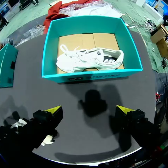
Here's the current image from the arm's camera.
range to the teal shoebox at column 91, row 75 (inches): 9.3
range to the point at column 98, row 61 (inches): 9.8
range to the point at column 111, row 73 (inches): 9.6
